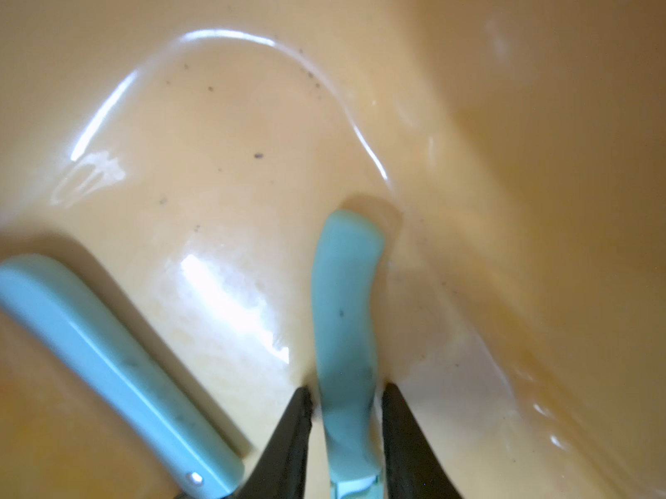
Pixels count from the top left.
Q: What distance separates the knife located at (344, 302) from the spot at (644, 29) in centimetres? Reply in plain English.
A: I'd say 10.1cm.
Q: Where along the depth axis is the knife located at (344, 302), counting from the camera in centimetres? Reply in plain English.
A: Approximately 8.1cm.
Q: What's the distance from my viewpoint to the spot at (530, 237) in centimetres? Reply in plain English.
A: It's 8.2cm away.
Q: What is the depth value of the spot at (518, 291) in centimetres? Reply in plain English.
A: The spot at (518, 291) sits about 8.7cm away.
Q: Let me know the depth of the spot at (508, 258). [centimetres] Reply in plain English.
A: Maybe 8.4cm.
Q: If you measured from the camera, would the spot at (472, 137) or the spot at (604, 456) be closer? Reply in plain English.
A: The spot at (472, 137) is closer to the camera.
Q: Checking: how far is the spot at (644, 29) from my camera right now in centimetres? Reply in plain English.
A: Its depth is about 6.7cm.
